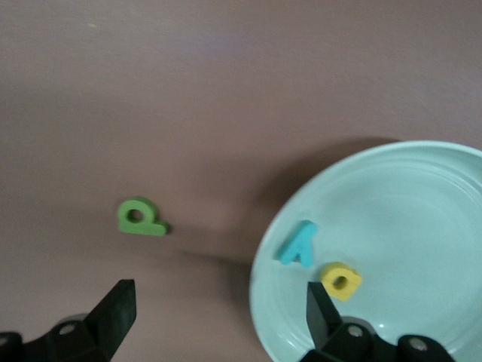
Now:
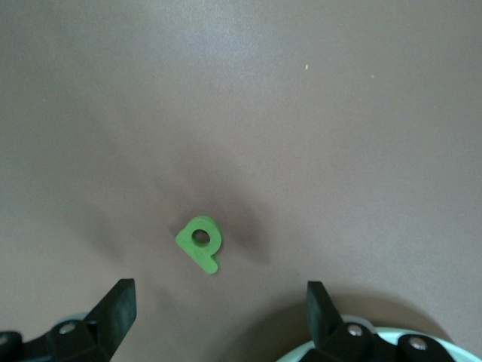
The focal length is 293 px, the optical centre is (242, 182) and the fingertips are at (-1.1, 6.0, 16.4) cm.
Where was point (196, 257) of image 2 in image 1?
[143, 231]
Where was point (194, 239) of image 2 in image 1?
[132, 219]
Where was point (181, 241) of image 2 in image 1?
[123, 227]
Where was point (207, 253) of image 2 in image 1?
[148, 223]
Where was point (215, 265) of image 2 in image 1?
[161, 227]
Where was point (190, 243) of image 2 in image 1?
[131, 224]
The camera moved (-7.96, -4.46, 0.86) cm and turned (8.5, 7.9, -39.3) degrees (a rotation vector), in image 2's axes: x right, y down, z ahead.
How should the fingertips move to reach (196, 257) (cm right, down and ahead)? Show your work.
Match in image 1: (143, 231)
Lens distortion: small
Corrected for the turn = (143, 231) rotated by (-8.5, -7.9, 39.3) degrees = (72, 183)
Shift in x = 72 - 196 = -124 px
Pixels from centre = 72 - 242 = -170 px
Depth = (focal length * move right - pixels from centre * move ahead) / shift = (293 * (-7.96) - (-170) * 0.86) / (-124) = (-2332.28 - (-146.2)) / (-124) = -2186.08 / (-124) = 17.6 cm
Right of the camera = (x - centre x) * depth / focal length = (196 - 242) * 17.6 / 293 = -2.8 cm
Down from the camera = (y - centre y) * depth / focal length = (257 - 182) * 17.6 / 293 = 4.5 cm
Offset = (right, down, depth) - fingertips = (-2.8, 4.5, 17.6) - (-1.1, 6.0, 16.4) = (-1.7, -1.5, 1.2) cm
Between the fingers? maybe
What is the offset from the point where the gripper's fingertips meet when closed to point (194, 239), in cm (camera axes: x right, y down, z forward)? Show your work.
Match in image 1: (132, 219)
Lens distortion: small
Corrected for the turn = (132, 219) rotated by (-8.5, -7.9, 39.3) degrees = (71, 165)
Shift in x = 71 - 194 = -123 px
Pixels from centre = 71 - 242 = -171 px
Depth = (focal length * move right - pixels from centre * move ahead) / shift = (293 * (-7.96) - (-171) * 0.86) / (-123) = (-2332.28 - (-147.06)) / (-123) = -2185.22 / (-123) = 17.8 cm
Right of the camera = (x - centre x) * depth / focal length = (194 - 242) * 17.8 / 293 = -2.9 cm
Down from the camera = (y - centre y) * depth / focal length = (239 - 182) * 17.8 / 293 = 3.5 cm
Offset = (right, down, depth) - fingertips = (-2.9, 3.5, 17.8) - (-1.1, 6.0, 16.4) = (-1.8, -2.5, 1.4) cm
Between the fingers? no
